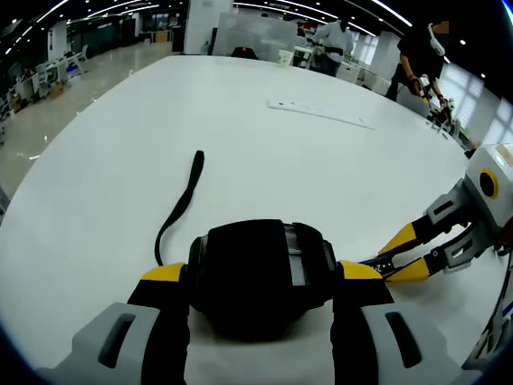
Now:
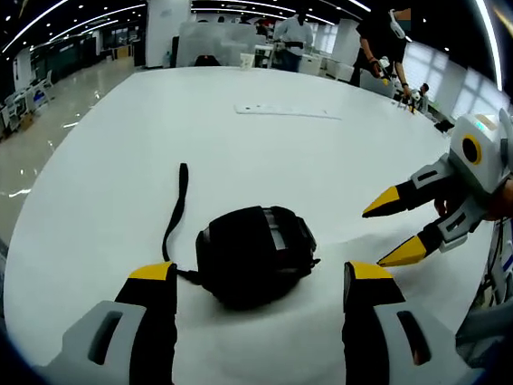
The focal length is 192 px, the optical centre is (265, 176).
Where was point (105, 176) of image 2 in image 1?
[116, 152]
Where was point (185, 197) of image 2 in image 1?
[194, 188]
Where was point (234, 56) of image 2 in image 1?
[273, 53]
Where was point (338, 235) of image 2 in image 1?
[358, 259]
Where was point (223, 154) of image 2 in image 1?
[245, 148]
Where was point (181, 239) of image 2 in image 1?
[178, 238]
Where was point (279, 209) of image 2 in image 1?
[301, 227]
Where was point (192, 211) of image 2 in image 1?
[197, 207]
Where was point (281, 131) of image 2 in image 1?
[312, 133]
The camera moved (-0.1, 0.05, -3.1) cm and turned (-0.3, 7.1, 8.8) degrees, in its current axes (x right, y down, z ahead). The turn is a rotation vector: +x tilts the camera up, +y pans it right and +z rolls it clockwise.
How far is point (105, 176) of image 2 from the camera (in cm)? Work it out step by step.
Match in image 1: (116, 152)
Lens distortion: too large to triangulate
Depth ≈ 22.5 cm
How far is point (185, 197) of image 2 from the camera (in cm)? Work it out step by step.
Match in image 1: (194, 188)
Lens distortion: too large to triangulate
Depth ≈ 23.0 cm
